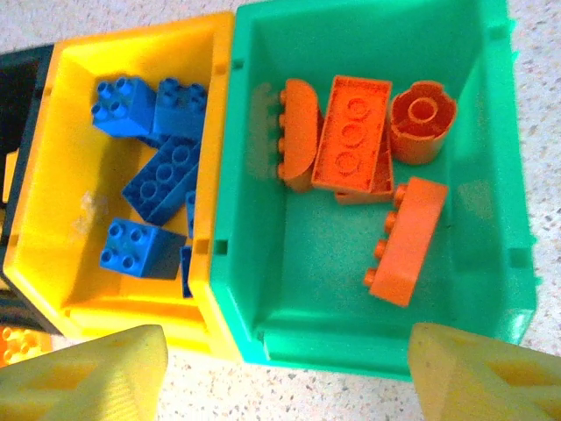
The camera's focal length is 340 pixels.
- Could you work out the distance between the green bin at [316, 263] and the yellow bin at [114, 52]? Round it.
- about 17 centimetres
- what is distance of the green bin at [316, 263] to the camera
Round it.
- about 21 centimetres
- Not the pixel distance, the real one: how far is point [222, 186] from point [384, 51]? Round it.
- about 11 centimetres
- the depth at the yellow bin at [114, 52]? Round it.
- about 20 centimetres
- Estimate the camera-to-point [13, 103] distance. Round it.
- about 27 centimetres
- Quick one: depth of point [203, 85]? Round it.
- about 22 centimetres
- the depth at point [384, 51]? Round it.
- about 18 centimetres
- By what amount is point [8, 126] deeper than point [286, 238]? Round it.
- about 7 centimetres
